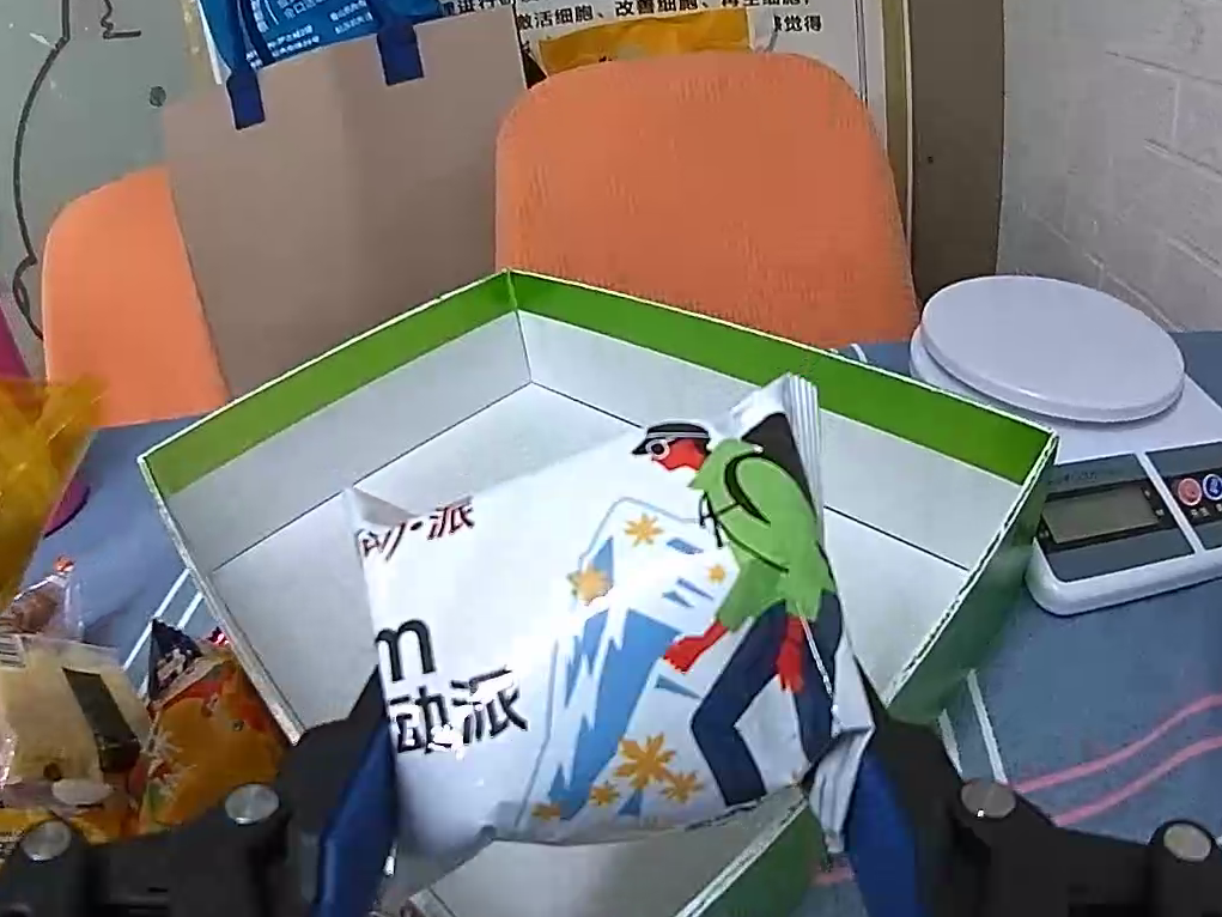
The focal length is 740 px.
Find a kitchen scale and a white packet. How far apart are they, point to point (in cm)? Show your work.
Kitchen scale: pixel (1155, 491), depth ≈ 23.5 cm
White packet: pixel (609, 643), depth ≈ 9.0 cm
Difference across the image ≈ 21.7 cm
Depth difference = 23.5 − 9.0 = 14.5 cm
Total distance = √(difference across the image² + depth difference²) = √(21.7² + 14.5²) = 26.1 cm
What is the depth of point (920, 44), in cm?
77.8
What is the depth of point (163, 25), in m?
0.822
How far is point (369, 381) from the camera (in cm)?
33.7
